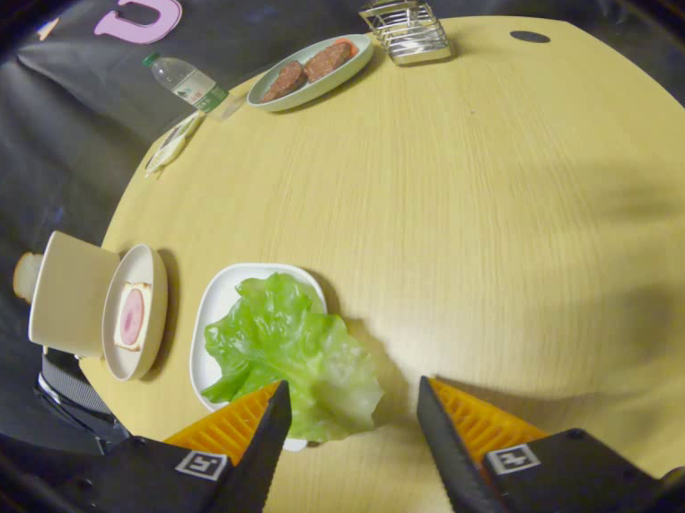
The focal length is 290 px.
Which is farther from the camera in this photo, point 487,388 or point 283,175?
point 283,175

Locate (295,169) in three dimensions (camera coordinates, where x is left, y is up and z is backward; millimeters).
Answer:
(49, 103, -290)

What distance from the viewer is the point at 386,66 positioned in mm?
308

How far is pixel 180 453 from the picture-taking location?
0.203ft

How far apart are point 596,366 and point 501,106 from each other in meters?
0.249

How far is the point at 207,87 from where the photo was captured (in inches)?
15.79

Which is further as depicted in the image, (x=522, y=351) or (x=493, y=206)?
(x=493, y=206)

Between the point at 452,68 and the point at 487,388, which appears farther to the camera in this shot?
the point at 452,68

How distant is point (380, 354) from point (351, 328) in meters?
0.029

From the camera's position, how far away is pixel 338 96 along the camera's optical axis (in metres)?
0.319

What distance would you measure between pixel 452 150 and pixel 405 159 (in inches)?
1.57

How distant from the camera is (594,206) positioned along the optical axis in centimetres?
14.1

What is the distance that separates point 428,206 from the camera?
0.202m

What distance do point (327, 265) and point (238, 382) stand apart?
121 millimetres

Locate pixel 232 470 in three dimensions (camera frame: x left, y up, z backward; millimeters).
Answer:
(35, -73, -61)

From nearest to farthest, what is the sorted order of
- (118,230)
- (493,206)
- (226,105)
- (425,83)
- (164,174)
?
1. (493,206)
2. (425,83)
3. (226,105)
4. (164,174)
5. (118,230)

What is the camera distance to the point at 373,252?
0.208 metres

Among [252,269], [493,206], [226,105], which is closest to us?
[493,206]

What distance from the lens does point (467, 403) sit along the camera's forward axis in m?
0.107

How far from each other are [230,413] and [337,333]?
0.085m

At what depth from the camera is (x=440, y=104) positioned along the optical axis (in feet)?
0.781

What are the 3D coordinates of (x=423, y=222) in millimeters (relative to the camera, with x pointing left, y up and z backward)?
(-56, 27, -199)

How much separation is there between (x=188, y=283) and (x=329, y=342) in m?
0.223
